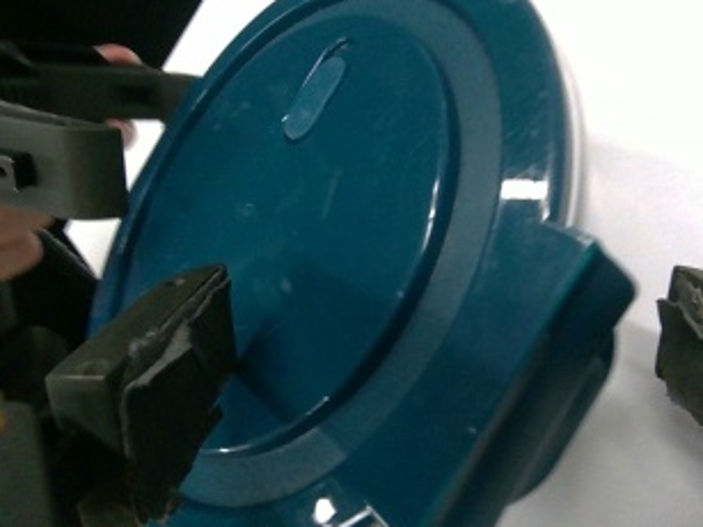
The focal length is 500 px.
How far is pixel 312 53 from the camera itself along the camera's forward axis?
123 millimetres

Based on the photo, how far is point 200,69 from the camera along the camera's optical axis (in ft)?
1.110

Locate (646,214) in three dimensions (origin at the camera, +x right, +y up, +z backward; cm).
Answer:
(7.7, 1.3, -12.2)

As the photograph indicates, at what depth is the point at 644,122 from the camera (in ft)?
0.425

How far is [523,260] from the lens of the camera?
70 millimetres

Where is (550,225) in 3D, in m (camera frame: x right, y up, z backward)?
(0.029, 0.005, -0.069)

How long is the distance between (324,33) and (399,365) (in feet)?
0.284

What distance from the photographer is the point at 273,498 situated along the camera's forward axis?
0.087 m

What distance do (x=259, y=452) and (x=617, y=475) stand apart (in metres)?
0.080

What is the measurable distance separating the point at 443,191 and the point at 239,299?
0.165 ft

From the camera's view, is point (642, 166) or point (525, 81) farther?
point (642, 166)

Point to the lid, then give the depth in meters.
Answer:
[353,216], 0.095 meters

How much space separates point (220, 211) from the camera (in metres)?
0.128

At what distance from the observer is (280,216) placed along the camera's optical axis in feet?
0.363

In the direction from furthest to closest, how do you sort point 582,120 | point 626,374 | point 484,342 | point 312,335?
point 582,120 → point 626,374 → point 312,335 → point 484,342

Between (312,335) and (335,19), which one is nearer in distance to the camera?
(312,335)

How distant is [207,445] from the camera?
0.092 metres

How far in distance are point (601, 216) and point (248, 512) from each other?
4.36 inches
